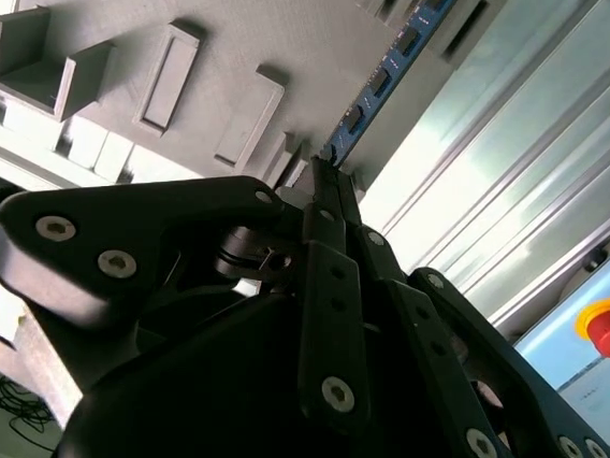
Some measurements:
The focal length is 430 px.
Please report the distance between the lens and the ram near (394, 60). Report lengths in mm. Estimated at 156 mm.
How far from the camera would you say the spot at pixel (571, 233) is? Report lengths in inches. Around 11.0 in.
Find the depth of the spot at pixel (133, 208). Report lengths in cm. The camera is 8.4 cm from the spot at pixel (133, 208).
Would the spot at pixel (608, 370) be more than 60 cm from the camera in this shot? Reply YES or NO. NO
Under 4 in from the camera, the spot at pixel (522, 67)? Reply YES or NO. NO
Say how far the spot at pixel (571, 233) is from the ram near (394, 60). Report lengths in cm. Roughly 19.8 cm.
